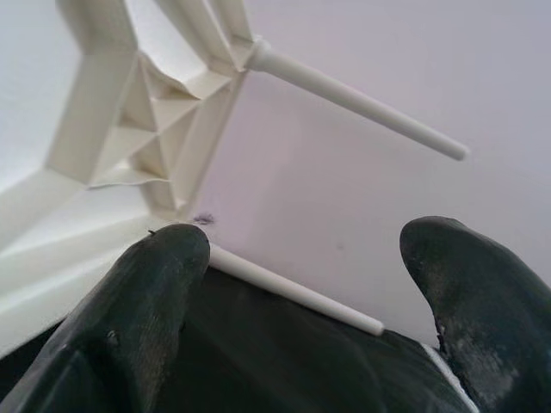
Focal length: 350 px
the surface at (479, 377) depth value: 7 cm.
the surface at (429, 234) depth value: 9 cm.
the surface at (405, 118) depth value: 43 cm.
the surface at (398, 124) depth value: 44 cm.
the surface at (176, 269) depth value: 8 cm.
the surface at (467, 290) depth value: 7 cm.
